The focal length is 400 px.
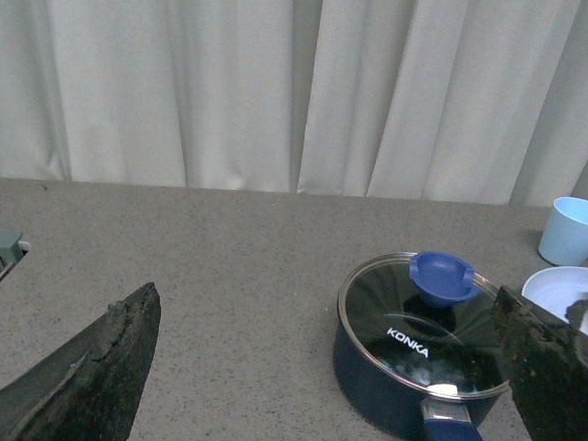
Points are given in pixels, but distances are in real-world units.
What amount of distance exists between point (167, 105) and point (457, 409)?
1.846 ft

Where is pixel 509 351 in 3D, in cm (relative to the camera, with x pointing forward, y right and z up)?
(9.2, 4.9, -3.0)

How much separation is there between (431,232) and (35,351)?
1.819 feet

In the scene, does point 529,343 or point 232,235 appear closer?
point 529,343

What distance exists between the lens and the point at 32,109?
0.638 meters

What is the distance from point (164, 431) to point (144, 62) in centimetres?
50.0

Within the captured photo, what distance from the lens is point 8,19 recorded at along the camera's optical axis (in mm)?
569

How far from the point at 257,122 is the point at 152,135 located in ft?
0.581

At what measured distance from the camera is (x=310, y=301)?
493 millimetres

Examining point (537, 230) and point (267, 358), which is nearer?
point (267, 358)

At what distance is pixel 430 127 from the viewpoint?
64.4 cm

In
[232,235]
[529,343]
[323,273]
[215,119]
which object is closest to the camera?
[529,343]

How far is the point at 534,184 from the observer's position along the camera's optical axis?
2.409 ft

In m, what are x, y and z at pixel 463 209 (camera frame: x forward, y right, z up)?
(0.714, 0.300, 0.019)

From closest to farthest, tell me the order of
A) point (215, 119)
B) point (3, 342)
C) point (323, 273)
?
1. point (3, 342)
2. point (323, 273)
3. point (215, 119)

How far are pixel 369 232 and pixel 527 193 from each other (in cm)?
34.0

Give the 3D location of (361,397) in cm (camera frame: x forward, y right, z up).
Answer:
(35.7, 6.0, -15.8)

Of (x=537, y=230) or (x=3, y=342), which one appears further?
(x=537, y=230)

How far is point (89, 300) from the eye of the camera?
0.467 metres

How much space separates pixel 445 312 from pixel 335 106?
1.198ft

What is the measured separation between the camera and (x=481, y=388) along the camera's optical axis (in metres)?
0.309

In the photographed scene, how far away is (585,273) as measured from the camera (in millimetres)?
541

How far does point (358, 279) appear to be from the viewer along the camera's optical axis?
1.334ft
